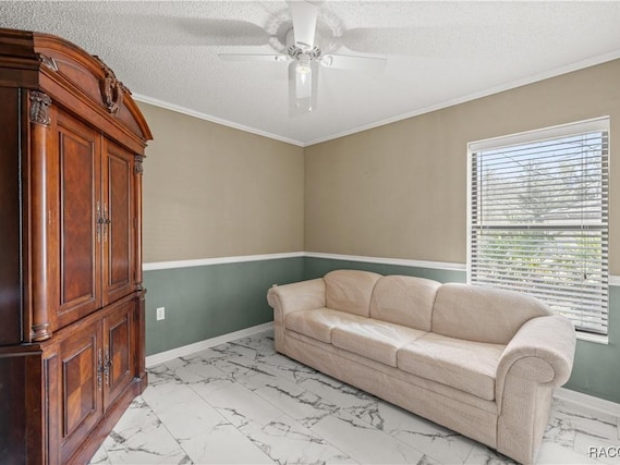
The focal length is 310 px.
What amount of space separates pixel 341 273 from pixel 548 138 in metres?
2.23

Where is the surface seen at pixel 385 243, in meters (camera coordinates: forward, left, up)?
(3.49, -0.86, -0.12)

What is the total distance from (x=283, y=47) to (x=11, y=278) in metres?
1.95

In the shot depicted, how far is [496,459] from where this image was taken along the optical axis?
5.65 ft

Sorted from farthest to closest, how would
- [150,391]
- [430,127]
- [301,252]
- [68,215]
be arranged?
1. [301,252]
2. [430,127]
3. [150,391]
4. [68,215]

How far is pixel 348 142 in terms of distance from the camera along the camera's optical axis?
3.85m

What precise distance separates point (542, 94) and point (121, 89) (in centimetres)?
309

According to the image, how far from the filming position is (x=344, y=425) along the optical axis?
6.76 ft

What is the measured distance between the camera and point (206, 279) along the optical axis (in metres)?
3.41

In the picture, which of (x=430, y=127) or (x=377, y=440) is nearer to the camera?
(x=377, y=440)

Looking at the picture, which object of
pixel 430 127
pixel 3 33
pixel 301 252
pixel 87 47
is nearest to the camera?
pixel 3 33

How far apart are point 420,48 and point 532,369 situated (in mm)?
2083

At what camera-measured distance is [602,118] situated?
7.03 feet

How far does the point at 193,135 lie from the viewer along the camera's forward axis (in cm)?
329

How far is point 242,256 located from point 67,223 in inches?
85.7

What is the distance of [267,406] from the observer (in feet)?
7.49

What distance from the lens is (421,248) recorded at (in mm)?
3159

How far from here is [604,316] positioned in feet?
7.09

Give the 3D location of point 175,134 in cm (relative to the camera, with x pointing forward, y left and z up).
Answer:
(316, 134, 99)

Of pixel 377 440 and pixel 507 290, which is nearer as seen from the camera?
pixel 377 440

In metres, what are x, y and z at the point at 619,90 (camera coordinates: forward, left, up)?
(2.07, -2.15, 0.98)

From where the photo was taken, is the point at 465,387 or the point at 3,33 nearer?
the point at 3,33

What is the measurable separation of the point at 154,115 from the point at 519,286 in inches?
144
